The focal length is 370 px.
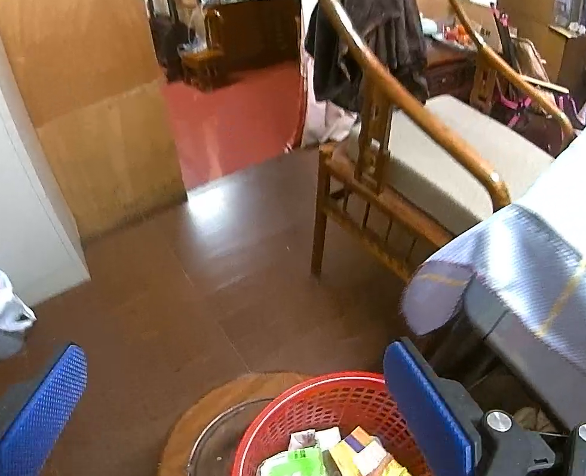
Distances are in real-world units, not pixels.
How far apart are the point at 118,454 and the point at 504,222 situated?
3.037ft

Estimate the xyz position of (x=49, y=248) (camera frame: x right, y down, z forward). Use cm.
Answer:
(-74.9, 3.2, 95.7)

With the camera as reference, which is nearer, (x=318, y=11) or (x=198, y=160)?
(x=318, y=11)

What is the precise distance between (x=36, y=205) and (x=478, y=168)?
1.074 m

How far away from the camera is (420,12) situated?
1873mm

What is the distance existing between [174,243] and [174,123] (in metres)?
1.354

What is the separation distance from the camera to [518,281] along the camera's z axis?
0.220 metres

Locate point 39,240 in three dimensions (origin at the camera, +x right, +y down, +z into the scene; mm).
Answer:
(-758, 7, 917)

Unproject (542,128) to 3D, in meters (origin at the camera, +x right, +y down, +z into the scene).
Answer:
(1.152, -0.480, 1.329)

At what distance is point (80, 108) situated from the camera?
3.644ft

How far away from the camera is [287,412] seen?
1.081 ft

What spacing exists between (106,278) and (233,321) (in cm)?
49.1

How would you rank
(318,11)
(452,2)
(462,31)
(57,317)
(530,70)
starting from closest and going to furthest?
(318,11), (452,2), (57,317), (530,70), (462,31)

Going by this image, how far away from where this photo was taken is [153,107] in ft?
4.271

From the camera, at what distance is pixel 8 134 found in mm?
693

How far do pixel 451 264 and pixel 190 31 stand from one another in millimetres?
3556

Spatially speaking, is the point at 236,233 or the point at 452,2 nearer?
the point at 452,2

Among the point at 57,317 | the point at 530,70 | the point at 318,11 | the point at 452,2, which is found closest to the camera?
the point at 318,11

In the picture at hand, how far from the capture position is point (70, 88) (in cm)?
104.4

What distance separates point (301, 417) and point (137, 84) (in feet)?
4.214

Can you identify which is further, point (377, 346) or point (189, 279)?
point (189, 279)

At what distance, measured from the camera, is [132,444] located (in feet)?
2.435

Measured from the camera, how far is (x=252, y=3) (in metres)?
2.761
